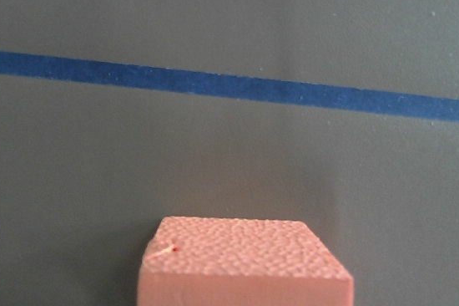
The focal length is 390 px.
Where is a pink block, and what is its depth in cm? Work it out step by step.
Position in the image: (200, 262)
Opposite edges: (143, 261), (337, 261)
Size in the image = 337 - 143 = 194 px
Physical size ≈ 5.8 cm
Depth = focal length × physical size / size in the image = 390 × 5.8 / 194 = 11.7 cm
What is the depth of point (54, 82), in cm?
16.4
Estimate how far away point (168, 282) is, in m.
0.105
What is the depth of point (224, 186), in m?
0.162
